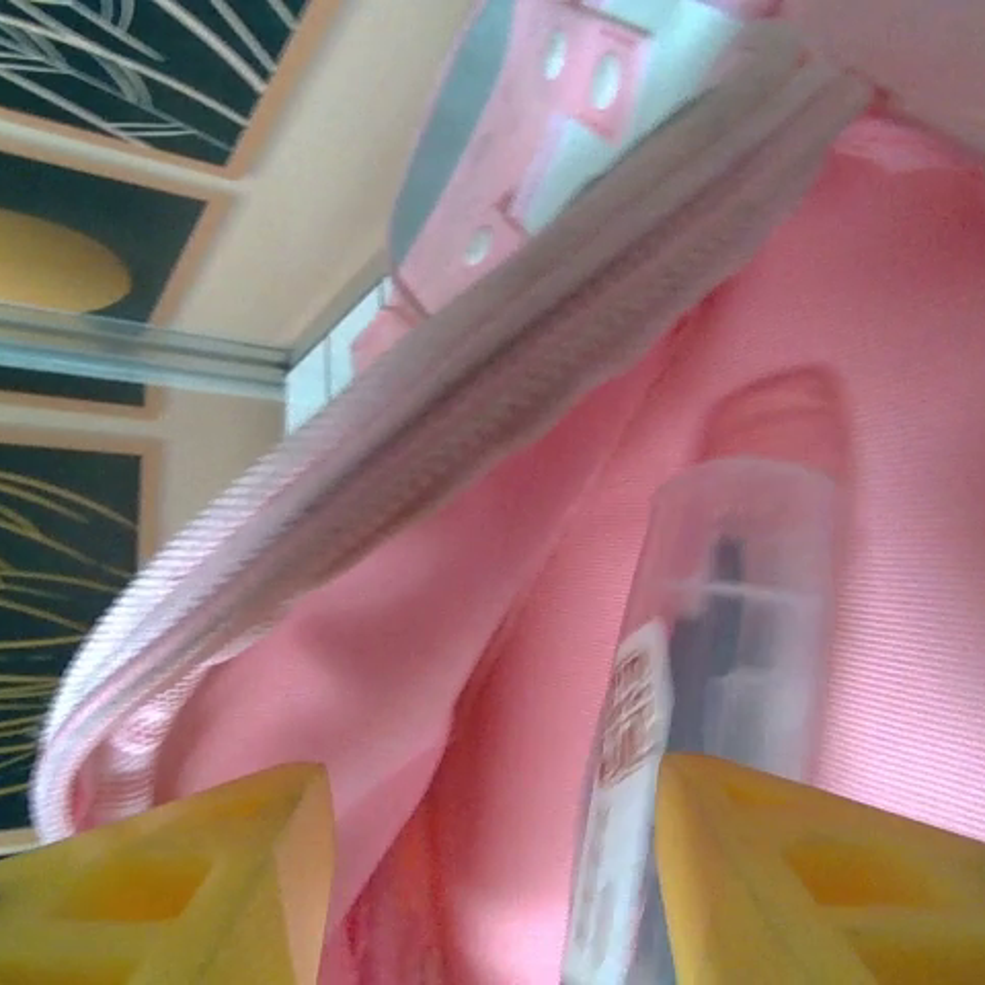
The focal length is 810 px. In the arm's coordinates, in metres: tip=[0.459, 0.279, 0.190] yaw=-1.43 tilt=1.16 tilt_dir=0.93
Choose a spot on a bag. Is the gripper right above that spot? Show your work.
Bag: pixel (854, 216)
Going straight down, the gripper lands at: (865, 764)
Error right in the picture ~ 0.008 m
Error up in the picture ~ 0.095 m
Picture right, in the arm's axes = (cos(yaw), sin(yaw)) = (cos(-1.43), sin(-1.43)) = (0.140, -0.990)
Picture up, in the arm's axes = (-sin(yaw), cos(yaw)) = (0.990, 0.140)
Move = error right * picture right + error up * picture up = 0.008 * (0.140, -0.990) + 0.095 * (0.990, 0.140) = (0.095, 0.005) m
Goal = tip + move = (0.459, 0.279) + (0.095, 0.005) = (0.554, 0.284) m
Length of the move = sqrt(0.095**2 + 0.005**2) = 0.095 m
Lined up (within 0.02 m)? 0.095 >= 0.02, so no
